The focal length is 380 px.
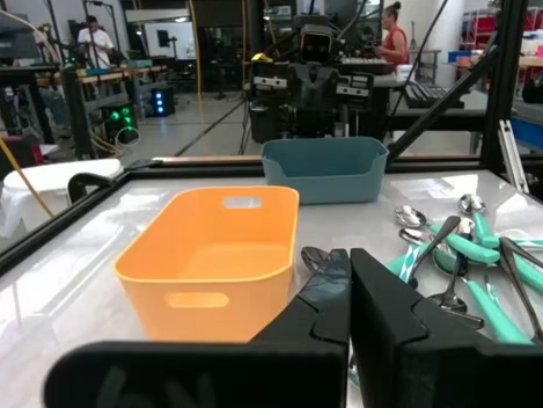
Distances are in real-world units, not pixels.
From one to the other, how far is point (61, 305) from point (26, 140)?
12.246 feet

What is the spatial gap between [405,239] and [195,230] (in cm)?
25.9

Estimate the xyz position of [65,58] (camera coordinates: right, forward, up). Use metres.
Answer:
(-1.983, 3.834, 1.409)

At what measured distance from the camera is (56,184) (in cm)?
162.4

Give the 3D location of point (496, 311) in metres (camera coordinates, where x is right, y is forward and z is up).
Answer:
(0.183, 0.287, -0.088)

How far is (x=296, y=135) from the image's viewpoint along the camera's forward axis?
732 millimetres

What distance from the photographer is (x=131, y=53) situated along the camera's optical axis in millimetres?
4118

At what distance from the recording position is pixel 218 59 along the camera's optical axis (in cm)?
399.5

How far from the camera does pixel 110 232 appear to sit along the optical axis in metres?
0.544

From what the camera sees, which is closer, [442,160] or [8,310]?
[8,310]

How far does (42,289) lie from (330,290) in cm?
43.5

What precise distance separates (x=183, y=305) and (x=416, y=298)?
25.7 centimetres

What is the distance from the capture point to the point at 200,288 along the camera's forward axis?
0.287m

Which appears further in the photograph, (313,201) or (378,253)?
(313,201)

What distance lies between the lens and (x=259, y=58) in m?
0.566

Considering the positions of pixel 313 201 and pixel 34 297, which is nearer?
pixel 34 297

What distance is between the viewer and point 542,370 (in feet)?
0.105

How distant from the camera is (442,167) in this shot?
0.692 m

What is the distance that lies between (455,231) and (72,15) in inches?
180.31

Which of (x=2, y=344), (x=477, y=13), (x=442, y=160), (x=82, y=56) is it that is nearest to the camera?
(x=2, y=344)

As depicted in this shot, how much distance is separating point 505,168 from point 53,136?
4.442 meters

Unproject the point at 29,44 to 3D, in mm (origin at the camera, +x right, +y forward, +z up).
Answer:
(-2290, 3802, 1517)

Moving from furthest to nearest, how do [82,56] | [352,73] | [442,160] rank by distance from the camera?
[82,56]
[442,160]
[352,73]
